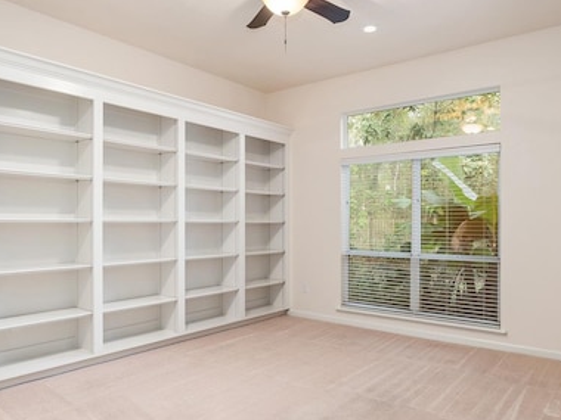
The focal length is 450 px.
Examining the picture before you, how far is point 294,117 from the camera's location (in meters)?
5.88

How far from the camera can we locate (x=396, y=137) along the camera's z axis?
16.5 ft

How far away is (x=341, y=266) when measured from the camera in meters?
5.40

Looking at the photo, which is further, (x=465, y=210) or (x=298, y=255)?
(x=298, y=255)

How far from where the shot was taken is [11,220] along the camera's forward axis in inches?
129

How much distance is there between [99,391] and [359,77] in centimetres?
420

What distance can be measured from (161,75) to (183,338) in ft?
9.15

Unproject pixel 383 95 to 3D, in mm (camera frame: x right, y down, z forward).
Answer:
(1163, -1300, 5084)

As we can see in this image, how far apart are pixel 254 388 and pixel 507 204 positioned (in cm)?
290

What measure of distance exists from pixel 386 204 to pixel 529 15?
7.29 ft

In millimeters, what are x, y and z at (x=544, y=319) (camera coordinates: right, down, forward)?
(2387, 992, 4041)

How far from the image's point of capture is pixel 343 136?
544 cm

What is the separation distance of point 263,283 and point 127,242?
5.97ft

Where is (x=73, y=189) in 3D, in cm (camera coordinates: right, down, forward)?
(-184, -18, 394)

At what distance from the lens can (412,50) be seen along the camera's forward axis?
4604 millimetres

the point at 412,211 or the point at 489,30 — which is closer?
the point at 489,30

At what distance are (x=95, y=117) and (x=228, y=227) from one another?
2063 mm

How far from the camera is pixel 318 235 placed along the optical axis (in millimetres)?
5613

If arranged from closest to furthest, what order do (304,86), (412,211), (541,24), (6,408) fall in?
(6,408) < (541,24) < (412,211) < (304,86)

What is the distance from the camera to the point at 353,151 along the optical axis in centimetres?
532

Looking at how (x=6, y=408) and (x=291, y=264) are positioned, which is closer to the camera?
(x=6, y=408)

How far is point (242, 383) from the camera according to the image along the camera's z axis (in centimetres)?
331

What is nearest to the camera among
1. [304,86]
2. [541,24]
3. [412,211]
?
[541,24]
